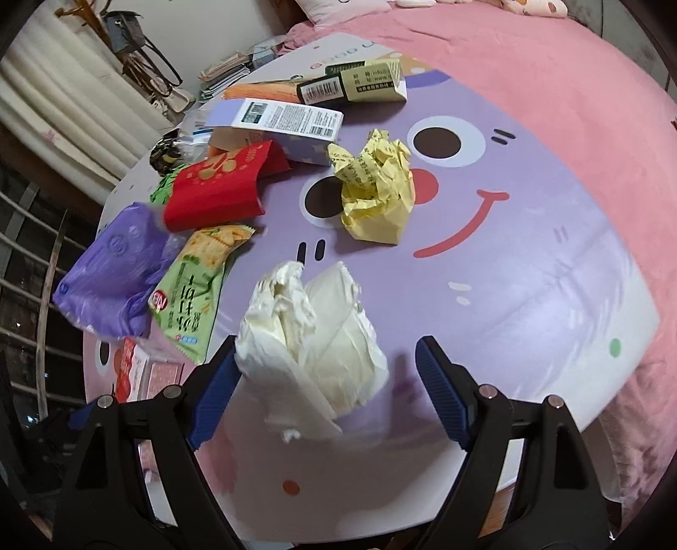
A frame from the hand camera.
Q1. Need depth of the spot at pixel (202,257) from the camera.
A1. 0.183m

Q2. Need depth of the spot at pixel (505,219) from the camera.
A2. 0.146m

Q3. Need depth of the yellow paper at (377,186) from the camera.
A3. 0.137m

Q4. Need depth of the white tissue wad at (313,339) from the camera.
A4. 0.114m

Q5. Need depth of the spot at pixel (449,126) from the camera.
A5. 0.189m

Q6. Need depth of the spot at pixel (273,189) from the camera.
A6. 0.225m

Q7. Let me know the depth of the spot at pixel (539,363).
A7. 0.107m

